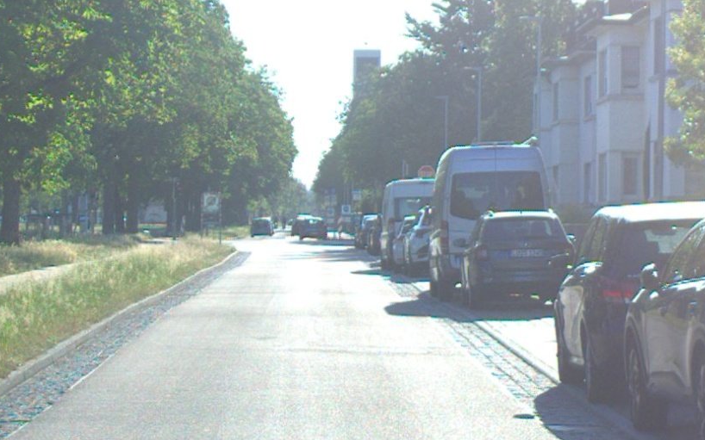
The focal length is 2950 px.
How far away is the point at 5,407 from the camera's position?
2329 cm

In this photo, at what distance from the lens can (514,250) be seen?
1737 inches

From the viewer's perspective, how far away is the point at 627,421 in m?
22.4

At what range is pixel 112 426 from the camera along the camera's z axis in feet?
69.8

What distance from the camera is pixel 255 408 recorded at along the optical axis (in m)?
23.1

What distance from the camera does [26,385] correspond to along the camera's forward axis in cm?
2479

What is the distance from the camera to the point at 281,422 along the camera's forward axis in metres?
21.4

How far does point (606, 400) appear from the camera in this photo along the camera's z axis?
2455 centimetres
